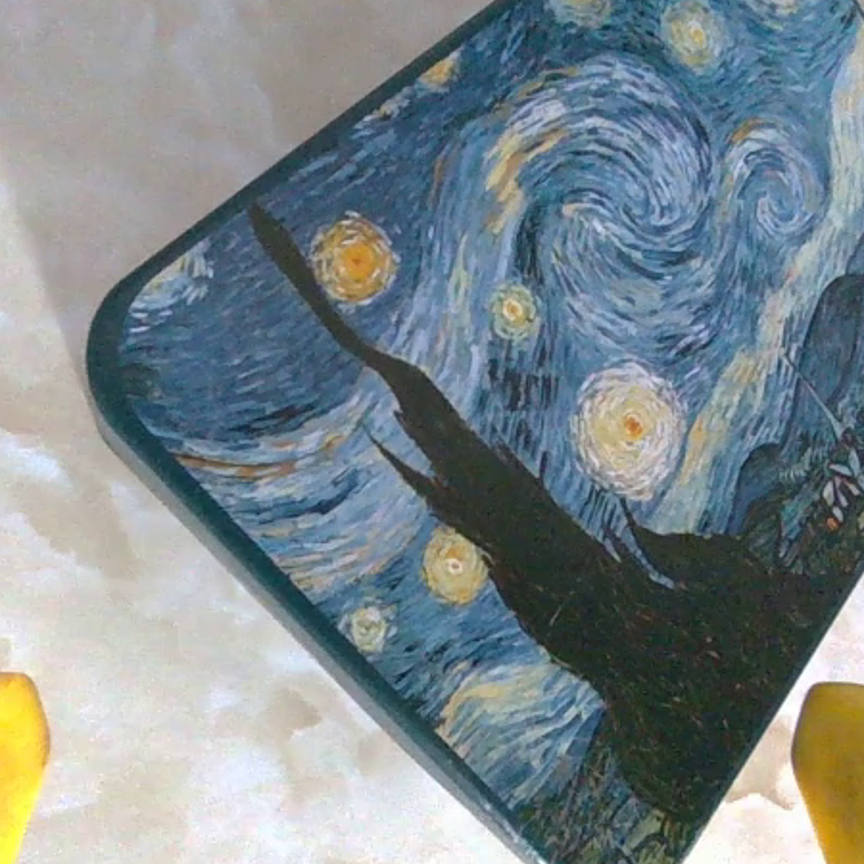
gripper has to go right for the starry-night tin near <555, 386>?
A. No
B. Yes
B. Yes
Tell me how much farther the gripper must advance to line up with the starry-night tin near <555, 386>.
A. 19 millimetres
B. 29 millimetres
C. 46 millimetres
C. 46 millimetres
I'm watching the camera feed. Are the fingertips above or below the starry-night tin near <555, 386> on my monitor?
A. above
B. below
B. below
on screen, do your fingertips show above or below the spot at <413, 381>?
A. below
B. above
A. below
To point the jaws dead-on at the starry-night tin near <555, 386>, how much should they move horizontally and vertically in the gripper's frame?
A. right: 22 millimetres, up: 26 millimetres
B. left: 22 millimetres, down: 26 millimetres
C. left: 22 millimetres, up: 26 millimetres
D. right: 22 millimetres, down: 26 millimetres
A. right: 22 millimetres, up: 26 millimetres
